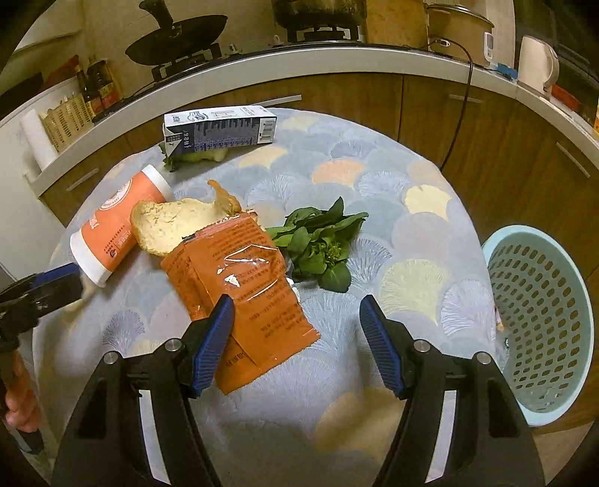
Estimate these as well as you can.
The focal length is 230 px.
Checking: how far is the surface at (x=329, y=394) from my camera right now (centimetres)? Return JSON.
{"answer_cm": 10.8}
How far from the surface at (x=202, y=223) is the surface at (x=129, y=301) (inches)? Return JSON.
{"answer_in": 3.8}
